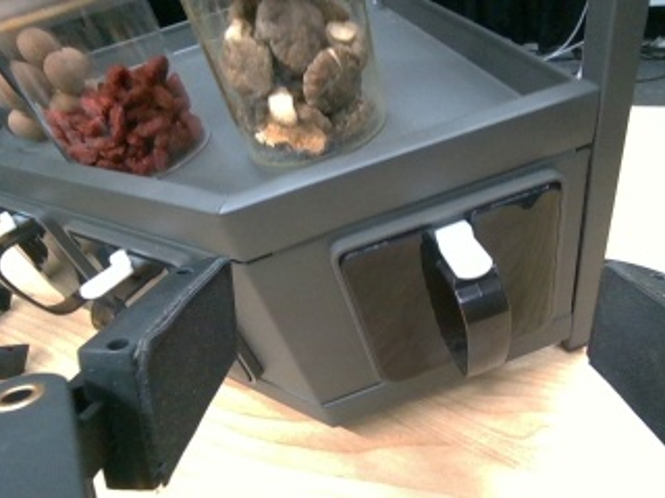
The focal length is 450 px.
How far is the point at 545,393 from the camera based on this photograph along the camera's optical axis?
0.218m

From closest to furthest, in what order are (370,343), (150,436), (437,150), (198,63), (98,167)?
(150,436) < (437,150) < (370,343) < (98,167) < (198,63)

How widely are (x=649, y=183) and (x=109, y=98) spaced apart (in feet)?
1.088

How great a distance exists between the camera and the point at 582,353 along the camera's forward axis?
226 millimetres

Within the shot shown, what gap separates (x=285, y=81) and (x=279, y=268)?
67mm

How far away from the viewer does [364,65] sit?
0.171 metres

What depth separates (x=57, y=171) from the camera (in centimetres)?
19.3

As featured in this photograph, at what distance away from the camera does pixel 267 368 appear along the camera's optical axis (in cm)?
20.9

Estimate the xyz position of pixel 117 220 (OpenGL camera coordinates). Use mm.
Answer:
(-84, 11, -185)

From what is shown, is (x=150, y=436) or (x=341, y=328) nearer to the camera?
(x=150, y=436)

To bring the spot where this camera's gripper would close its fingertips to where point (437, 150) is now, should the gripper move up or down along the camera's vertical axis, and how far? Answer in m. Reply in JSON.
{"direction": "up", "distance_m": 0.037}

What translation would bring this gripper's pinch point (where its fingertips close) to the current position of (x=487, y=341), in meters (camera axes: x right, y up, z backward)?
(0.034, -0.025, -0.040)

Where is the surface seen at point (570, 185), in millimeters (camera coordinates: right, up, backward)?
(86, 23, -155)

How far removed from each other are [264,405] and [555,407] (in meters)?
0.156

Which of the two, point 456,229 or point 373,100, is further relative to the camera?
point 373,100

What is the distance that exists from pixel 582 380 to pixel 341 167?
0.566ft

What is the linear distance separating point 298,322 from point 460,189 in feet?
0.248

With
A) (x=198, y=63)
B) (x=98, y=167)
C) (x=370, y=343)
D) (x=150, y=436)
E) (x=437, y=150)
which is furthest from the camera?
(x=198, y=63)

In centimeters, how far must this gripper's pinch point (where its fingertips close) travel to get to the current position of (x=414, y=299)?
5.9

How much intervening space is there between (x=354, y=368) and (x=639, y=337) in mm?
131

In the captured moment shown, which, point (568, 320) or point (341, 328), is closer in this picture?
point (341, 328)

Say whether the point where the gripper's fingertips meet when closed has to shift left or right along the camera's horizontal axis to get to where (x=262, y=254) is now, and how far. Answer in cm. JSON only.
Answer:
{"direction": "left", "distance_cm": 4.1}

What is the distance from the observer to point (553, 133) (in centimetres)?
14.1

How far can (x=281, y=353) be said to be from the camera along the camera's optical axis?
0.605 ft

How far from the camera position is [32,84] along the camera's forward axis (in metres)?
0.183

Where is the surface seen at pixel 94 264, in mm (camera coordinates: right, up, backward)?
(-121, -8, -243)

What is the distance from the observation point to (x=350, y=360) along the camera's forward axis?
18.9 cm
